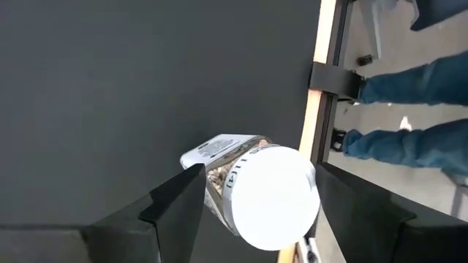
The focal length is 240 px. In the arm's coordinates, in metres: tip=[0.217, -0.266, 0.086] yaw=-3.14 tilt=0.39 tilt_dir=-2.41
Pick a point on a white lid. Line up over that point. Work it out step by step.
White lid: pixel (270, 197)
Going straight down, the gripper lands at: (257, 175)
Gap right in the image ≈ -0.001 m
Gap up in the image ≈ -0.005 m
Image right, in the arm's axes = (cos(yaw), sin(yaw)) = (cos(-3.14), sin(-3.14)) = (-1.000, -0.002)
Image up, in the arm's axes = (-sin(yaw), cos(yaw)) = (0.002, -1.000)
Move = gap right × image right + gap up × image up = -0.001 × (-1.000, -0.002) + (-0.005) × (0.002, -1.000) = (0.001, 0.005) m
Target = tip + move = (0.217, -0.266) + (0.001, 0.005) = (0.218, -0.261) m
Distance to move = √(0.001² + 0.005²) = 0.005 m
Lined up to begin with (within 0.02 m)? 0.005 < 0.02, so yes
